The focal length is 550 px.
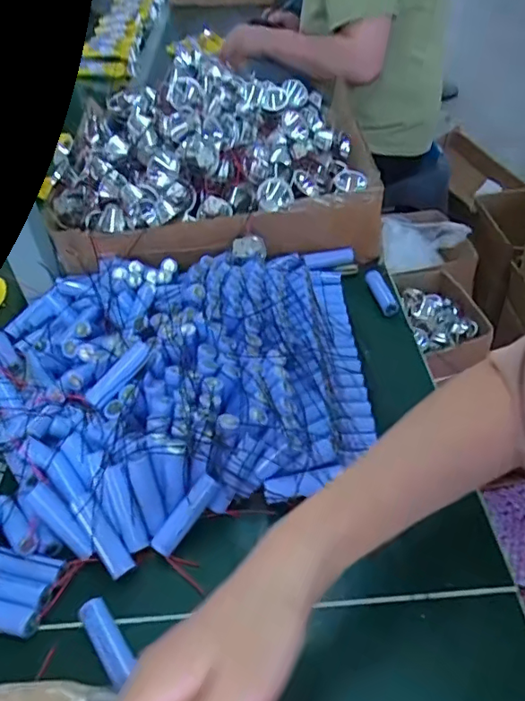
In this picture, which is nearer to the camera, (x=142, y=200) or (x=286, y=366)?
(x=286, y=366)

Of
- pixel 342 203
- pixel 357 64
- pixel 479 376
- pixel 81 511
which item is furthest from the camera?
pixel 357 64

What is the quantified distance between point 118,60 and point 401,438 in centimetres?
132.0

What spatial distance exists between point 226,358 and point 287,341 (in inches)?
2.36

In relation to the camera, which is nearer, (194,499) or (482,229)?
(194,499)

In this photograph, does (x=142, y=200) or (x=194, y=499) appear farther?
(x=142, y=200)

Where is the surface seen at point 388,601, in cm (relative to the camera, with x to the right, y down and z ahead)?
(8.6, 17.2, 37.5)

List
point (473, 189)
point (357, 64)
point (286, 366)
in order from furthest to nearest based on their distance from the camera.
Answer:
point (473, 189)
point (357, 64)
point (286, 366)

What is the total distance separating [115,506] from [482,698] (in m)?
0.28

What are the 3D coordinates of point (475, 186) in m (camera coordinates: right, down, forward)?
(0.773, -0.594, 1.983)

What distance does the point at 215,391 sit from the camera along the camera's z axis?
44.8 centimetres

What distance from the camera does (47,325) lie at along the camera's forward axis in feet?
1.91

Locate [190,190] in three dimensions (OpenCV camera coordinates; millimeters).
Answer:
(-88, -195, 664)

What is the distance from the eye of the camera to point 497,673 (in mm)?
346

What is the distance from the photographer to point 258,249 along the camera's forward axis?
2.063 ft

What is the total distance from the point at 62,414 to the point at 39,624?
0.16 m

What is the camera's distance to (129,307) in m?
0.56

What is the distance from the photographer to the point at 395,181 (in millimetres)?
1333

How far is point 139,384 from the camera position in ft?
1.51

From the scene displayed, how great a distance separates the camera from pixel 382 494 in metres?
0.30

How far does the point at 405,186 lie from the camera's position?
133.5 centimetres

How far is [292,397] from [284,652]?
229mm

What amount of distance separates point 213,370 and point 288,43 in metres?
0.96
